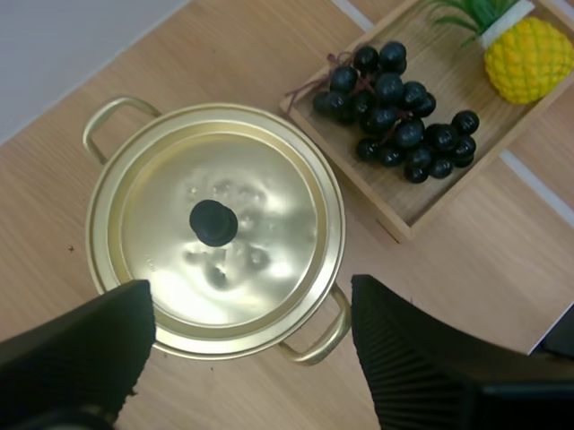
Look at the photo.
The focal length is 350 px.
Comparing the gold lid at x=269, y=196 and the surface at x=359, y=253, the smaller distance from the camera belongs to the gold lid at x=269, y=196.
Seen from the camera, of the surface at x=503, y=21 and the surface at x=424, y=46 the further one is the surface at x=424, y=46.
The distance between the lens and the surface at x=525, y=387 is five centimetres.
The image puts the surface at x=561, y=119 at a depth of thirty-three centimetres.
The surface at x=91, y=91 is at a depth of thirty-two centimetres.
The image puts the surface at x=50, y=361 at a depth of seven centimetres.
